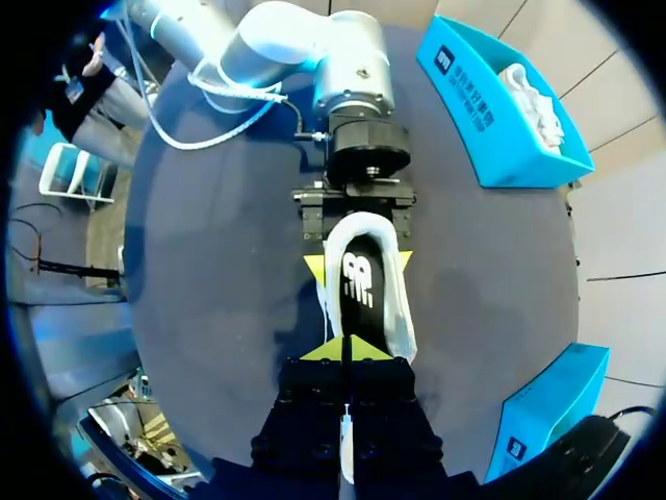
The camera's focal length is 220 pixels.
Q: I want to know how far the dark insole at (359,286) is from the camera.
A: Close to 23.4 cm.
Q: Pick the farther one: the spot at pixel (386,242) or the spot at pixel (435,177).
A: The spot at pixel (435,177) is the more distant one.
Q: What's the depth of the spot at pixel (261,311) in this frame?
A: Looks like 25.8 cm.
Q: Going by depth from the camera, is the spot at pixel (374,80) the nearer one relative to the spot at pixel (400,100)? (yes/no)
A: Yes.
